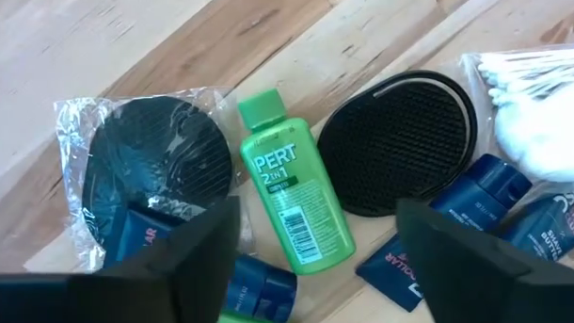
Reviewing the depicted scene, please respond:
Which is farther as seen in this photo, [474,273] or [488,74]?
[488,74]

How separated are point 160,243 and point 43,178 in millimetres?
142

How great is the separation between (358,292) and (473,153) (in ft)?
0.36

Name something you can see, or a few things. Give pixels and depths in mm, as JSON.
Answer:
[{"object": "green bottle", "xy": [290, 201], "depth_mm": 154}]

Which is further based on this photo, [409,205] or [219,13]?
[219,13]

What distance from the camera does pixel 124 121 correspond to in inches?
6.28

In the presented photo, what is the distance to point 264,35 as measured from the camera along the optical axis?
0.17 meters

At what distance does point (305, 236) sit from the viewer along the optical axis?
15.7cm

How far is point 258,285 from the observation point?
16.0 cm

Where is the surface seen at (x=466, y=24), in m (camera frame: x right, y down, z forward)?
(0.104, -0.079, 0.174)

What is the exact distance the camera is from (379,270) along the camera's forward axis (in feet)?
0.60

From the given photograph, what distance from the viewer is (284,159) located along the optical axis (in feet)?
0.50

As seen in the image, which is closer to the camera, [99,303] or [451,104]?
[99,303]

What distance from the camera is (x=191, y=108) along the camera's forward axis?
0.535 feet

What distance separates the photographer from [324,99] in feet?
0.57

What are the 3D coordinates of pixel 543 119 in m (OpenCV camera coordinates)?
(0.144, -0.024, 0.168)

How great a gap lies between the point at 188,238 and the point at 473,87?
0.595 ft

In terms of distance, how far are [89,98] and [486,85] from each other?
0.738ft
